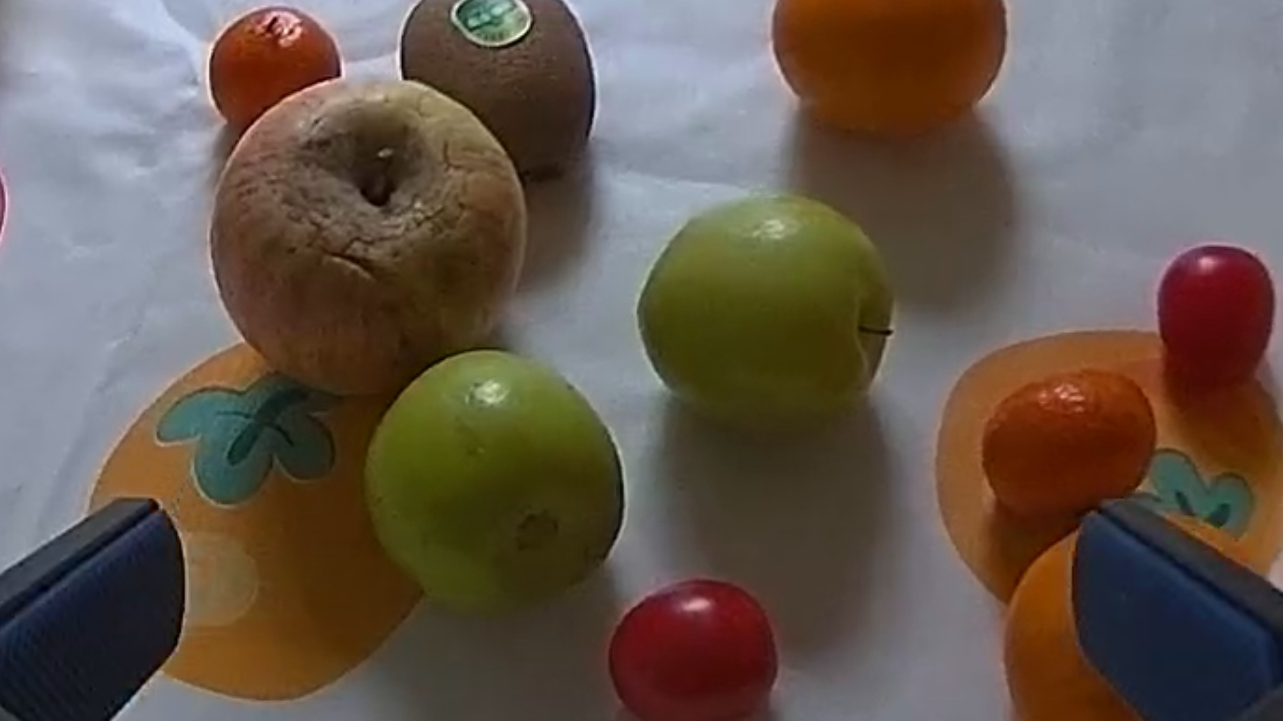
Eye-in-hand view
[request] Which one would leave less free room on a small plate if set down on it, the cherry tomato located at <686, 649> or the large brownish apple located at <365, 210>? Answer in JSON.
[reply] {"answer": "the large brownish apple"}
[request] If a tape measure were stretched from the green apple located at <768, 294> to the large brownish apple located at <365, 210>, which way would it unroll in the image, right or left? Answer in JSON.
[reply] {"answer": "left"}
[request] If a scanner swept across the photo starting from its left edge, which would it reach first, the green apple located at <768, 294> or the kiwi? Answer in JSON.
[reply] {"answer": "the kiwi"}
